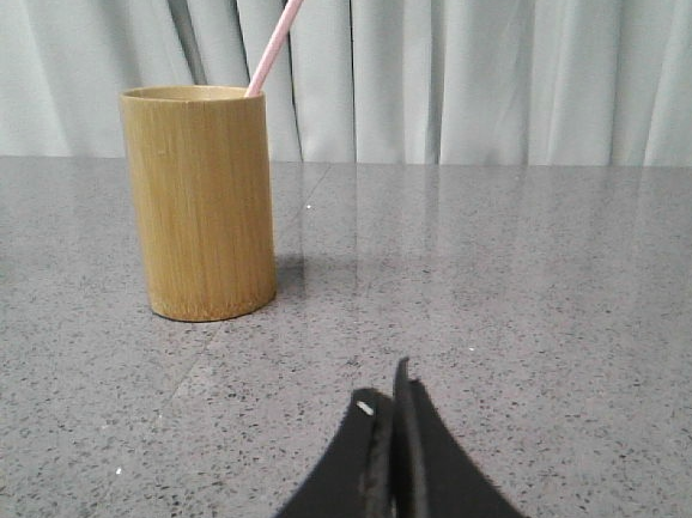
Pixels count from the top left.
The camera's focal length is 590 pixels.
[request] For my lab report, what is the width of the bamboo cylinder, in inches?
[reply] 3.0
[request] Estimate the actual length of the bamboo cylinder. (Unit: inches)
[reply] 6.0
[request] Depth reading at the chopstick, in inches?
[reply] 13.7
